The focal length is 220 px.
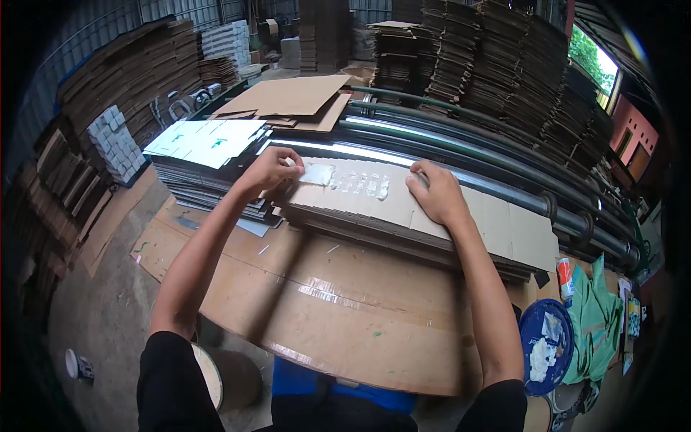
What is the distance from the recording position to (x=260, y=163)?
0.37m

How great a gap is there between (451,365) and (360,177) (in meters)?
0.47

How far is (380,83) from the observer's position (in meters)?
1.08

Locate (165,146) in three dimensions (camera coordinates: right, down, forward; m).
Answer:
(-0.534, -0.224, 0.485)

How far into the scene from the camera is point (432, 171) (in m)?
0.36

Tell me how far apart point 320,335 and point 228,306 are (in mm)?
241

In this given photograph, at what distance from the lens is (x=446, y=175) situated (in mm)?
352

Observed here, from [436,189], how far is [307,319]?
38.1cm

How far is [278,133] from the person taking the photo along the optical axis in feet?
2.27

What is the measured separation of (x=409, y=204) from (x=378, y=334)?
11.22 inches

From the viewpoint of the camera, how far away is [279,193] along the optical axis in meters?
0.45

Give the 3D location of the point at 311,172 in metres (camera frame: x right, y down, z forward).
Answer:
(-0.061, -0.099, 0.452)

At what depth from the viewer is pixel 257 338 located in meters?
0.43

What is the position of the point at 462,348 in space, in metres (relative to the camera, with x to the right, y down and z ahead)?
(0.286, 0.302, 0.398)

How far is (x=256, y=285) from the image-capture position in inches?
19.87

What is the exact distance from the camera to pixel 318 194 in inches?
16.81
